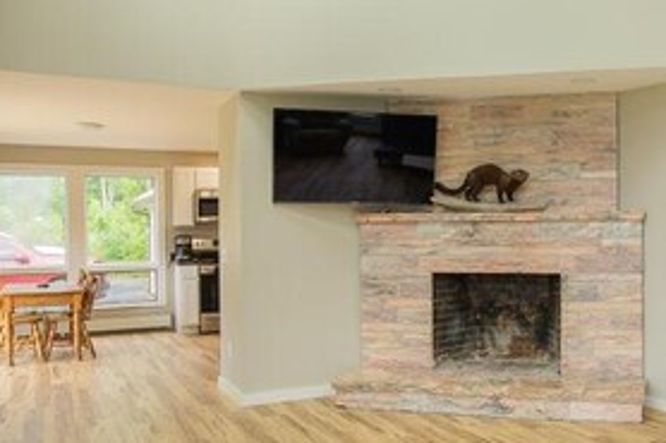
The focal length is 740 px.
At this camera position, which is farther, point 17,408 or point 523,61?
point 17,408

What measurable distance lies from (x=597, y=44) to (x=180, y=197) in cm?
699

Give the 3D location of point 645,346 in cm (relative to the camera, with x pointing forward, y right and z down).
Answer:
(500, 225, 90)

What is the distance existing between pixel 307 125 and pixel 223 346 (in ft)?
6.93

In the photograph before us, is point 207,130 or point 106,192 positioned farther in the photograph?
point 106,192

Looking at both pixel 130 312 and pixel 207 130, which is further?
pixel 130 312

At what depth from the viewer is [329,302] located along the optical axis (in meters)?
5.85

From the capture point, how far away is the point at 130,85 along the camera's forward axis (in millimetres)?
5631

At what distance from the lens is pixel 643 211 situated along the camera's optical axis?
501 cm

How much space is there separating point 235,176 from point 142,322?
4.99m

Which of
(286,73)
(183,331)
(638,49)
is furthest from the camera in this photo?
(183,331)

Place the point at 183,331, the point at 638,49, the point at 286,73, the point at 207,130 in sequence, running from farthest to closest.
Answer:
the point at 183,331
the point at 207,130
the point at 286,73
the point at 638,49

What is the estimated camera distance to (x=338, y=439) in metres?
4.74

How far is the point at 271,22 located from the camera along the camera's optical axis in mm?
5551

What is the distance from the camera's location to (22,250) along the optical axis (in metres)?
10.0

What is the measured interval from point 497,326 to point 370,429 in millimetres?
1621

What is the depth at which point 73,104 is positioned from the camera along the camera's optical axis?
666cm

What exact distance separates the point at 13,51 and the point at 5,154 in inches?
195

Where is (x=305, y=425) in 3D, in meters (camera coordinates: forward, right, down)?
(5.10, -0.16, 1.37)

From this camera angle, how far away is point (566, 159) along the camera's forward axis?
18.0 feet

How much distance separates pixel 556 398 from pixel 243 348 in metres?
2.34

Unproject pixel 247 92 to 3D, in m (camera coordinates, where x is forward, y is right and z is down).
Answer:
(5.73, -0.58, -0.95)

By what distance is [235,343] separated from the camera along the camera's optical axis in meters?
5.93
